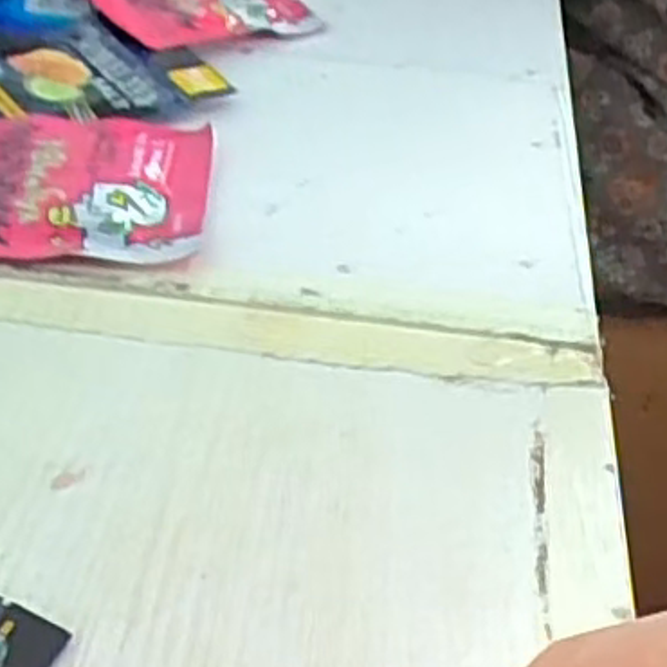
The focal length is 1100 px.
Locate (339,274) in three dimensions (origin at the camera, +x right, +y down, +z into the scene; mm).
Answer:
(2, -21, 402)

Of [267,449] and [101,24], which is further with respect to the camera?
[101,24]

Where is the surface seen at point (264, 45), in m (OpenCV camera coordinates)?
(-0.033, -0.139, 0.537)

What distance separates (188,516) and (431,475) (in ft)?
0.242

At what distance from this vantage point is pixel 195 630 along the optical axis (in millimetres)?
281

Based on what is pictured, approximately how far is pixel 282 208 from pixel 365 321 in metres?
0.076

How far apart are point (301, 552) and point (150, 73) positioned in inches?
10.45

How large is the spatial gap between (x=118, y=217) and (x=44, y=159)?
0.149ft

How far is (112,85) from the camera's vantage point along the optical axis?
0.481 meters

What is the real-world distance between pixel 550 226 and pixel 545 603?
17.9cm

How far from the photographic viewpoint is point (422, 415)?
1.140ft

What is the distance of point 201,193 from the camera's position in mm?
429

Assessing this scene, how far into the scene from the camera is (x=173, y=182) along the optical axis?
1.404ft

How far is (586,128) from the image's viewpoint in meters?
0.810

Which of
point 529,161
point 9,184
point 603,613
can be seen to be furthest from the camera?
point 529,161

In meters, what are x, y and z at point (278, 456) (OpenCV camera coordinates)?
(-0.016, 0.037, 0.328)

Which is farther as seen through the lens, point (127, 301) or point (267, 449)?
point (127, 301)

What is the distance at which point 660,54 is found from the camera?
793mm

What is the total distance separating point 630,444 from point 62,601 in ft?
2.341

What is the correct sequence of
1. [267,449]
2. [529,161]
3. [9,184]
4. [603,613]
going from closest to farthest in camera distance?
1. [603,613]
2. [267,449]
3. [9,184]
4. [529,161]

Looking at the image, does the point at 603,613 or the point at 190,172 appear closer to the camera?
the point at 603,613

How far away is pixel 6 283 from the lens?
0.385 meters

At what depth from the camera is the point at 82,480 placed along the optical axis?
12.52 inches
